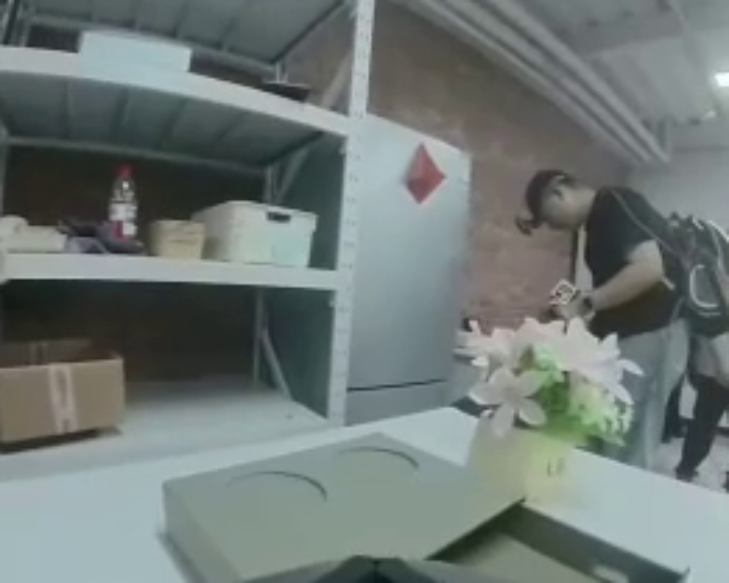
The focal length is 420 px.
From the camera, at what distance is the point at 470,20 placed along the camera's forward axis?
2.104m

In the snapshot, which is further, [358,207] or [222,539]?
[358,207]

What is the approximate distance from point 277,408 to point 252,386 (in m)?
0.281

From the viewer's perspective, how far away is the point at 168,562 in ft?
0.821

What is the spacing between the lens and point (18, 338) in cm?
114.2

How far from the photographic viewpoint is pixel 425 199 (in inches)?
54.69

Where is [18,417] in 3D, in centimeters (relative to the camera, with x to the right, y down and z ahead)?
(-70.1, 23.0, 68.0)

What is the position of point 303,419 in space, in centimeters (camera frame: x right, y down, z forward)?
(-17.5, 36.1, 114.4)

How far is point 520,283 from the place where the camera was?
2.822 metres

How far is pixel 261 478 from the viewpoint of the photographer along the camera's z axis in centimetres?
31.3

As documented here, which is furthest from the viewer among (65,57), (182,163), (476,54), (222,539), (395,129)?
(476,54)

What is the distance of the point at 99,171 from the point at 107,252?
0.616 meters

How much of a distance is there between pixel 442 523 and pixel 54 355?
1.105m

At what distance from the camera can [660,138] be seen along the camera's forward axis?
356.0 cm

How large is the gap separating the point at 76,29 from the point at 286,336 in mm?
1295

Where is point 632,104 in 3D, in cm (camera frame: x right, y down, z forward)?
(240.9, -177.1, 341.5)

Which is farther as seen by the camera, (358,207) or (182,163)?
(182,163)

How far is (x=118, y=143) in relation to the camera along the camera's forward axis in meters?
1.266

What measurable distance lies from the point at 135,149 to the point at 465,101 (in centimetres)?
182.3

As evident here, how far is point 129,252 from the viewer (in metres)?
0.920

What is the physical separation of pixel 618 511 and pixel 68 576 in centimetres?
50.4

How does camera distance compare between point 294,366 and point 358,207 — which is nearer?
point 358,207

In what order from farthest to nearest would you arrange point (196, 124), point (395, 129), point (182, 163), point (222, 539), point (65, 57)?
1. point (182, 163)
2. point (395, 129)
3. point (196, 124)
4. point (65, 57)
5. point (222, 539)
